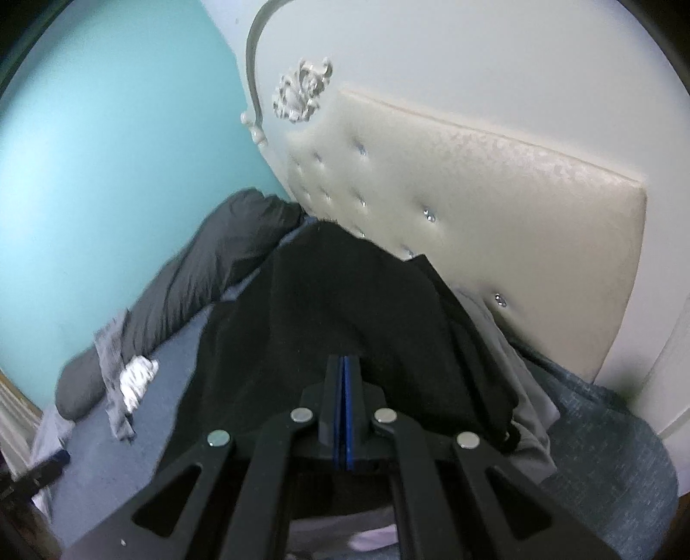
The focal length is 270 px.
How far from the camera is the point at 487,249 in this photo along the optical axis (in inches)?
9.30

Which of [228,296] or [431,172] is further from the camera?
[228,296]

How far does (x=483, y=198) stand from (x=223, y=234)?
890mm

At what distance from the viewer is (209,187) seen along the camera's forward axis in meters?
0.999

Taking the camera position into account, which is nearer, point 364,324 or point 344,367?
point 344,367

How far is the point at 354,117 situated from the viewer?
283 millimetres

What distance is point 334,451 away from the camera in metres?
0.065

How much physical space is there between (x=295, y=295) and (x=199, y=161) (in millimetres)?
1139

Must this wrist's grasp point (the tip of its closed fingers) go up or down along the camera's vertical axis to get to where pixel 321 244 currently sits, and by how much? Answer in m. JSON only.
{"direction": "up", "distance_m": 0.075}

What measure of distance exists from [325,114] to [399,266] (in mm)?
324

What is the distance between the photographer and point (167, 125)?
787 millimetres

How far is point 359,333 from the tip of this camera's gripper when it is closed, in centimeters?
2.0

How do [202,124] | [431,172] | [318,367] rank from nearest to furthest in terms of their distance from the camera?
[318,367] → [431,172] → [202,124]

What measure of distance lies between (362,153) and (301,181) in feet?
1.494

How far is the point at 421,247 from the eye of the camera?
0.377 meters

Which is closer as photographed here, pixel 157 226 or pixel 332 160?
pixel 332 160

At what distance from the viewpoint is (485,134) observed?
156 mm

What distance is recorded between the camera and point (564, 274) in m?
0.156

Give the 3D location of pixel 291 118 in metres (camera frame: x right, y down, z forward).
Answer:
(-0.114, -0.384, 0.474)

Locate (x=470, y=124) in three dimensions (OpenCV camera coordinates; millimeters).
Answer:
(101, -139, 165)

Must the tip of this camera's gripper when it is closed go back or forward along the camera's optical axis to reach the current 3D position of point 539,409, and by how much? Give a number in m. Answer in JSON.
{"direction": "forward", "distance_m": 0.022}

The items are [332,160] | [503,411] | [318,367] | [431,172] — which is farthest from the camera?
[332,160]

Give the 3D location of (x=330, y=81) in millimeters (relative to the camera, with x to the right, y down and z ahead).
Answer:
(-20, -289, 272)

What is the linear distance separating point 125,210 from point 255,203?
69.5 cm

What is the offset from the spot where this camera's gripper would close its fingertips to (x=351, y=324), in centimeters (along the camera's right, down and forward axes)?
(0.2, -2.2, 1.1)

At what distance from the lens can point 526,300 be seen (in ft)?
0.736

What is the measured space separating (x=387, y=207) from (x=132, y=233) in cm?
120.0
